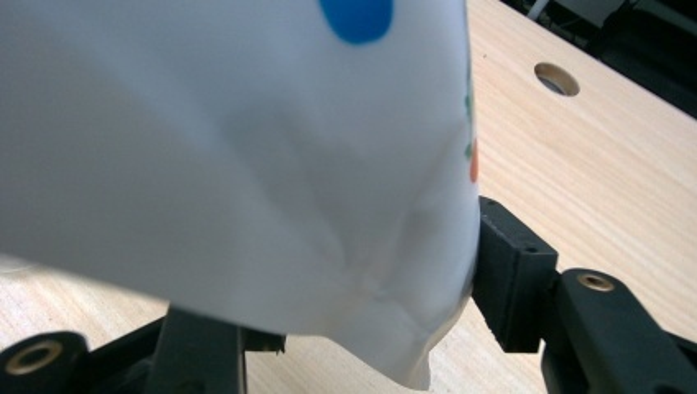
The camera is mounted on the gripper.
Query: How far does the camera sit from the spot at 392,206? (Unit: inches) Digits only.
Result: 2.6
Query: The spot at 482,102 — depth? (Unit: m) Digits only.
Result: 0.307
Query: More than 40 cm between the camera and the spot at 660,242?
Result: No
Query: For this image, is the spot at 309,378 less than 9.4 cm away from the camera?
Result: No
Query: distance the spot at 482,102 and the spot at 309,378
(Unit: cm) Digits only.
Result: 25.5
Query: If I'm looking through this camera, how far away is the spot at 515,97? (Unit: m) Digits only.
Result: 0.322
